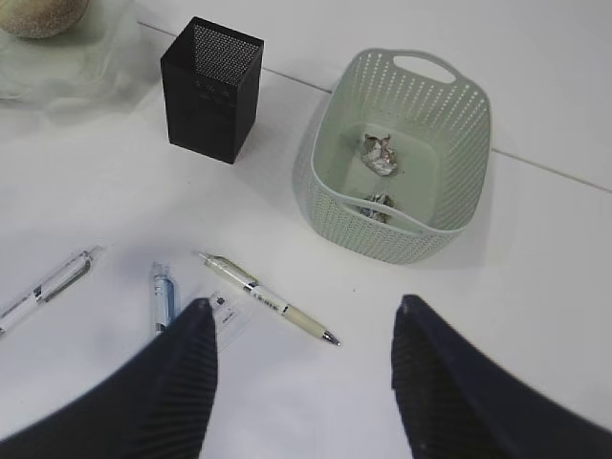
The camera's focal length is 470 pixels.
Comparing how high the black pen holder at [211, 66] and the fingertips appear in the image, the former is higher.
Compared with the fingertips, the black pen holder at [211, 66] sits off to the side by 3.4in left.
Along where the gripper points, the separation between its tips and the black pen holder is 16.0in.
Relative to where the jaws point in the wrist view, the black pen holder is 0.3in up.
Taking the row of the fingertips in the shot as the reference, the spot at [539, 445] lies below it.
